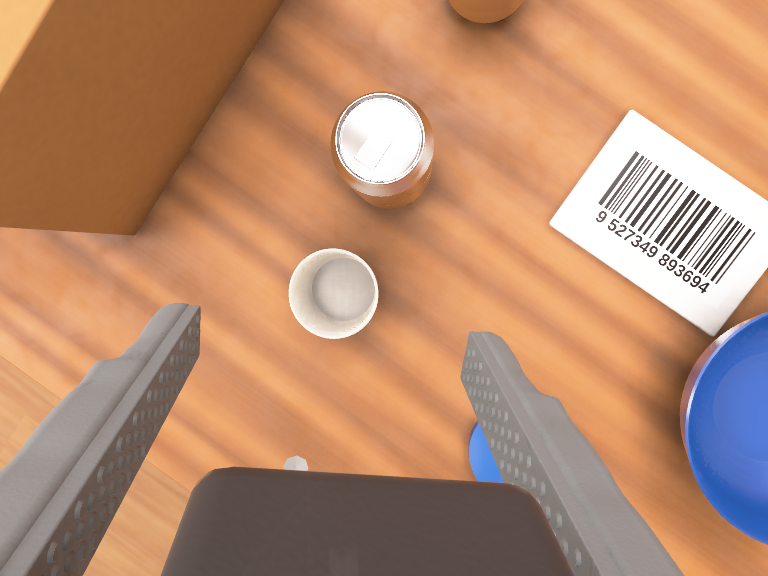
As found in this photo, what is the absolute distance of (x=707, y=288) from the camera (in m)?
0.429

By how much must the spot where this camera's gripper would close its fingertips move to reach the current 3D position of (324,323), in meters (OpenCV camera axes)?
(-0.032, 0.011, 0.259)

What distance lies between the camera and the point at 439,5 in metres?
0.435

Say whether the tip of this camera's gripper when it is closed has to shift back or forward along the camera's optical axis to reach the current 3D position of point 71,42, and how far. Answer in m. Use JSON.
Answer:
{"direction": "forward", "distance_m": 0.112}

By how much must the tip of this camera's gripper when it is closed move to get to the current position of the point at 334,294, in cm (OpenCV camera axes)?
(-2.6, -1.2, 28.0)

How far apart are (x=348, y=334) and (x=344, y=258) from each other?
0.076 metres

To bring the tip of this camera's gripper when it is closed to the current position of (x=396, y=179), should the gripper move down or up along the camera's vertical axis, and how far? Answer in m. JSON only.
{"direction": "up", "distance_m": 0.083}

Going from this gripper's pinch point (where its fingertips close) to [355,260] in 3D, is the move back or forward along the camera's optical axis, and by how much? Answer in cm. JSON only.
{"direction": "forward", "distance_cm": 27.7}

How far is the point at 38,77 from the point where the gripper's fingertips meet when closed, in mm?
229

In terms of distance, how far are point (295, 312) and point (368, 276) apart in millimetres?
75

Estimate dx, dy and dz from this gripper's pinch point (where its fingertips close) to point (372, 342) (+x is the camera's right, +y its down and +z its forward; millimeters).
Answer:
(5, 29, 289)

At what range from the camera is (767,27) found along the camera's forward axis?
41.9cm

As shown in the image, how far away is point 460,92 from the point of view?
438 millimetres

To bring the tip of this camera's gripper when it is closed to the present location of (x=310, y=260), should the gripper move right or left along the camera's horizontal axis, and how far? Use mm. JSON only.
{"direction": "left", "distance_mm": 40}

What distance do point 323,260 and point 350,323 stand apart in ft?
0.179

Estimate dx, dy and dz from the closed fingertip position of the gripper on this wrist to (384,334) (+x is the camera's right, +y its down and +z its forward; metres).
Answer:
(0.015, 0.022, 0.288)

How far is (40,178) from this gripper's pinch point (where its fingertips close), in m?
0.256

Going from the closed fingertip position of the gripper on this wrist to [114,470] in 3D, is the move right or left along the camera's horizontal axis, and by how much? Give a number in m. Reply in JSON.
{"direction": "left", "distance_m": 0.034}

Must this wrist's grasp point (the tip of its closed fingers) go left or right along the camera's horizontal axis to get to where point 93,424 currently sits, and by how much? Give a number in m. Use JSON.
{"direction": "left", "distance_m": 0.039}

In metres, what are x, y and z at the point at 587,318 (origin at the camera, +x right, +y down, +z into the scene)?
(0.166, 0.025, 0.442)
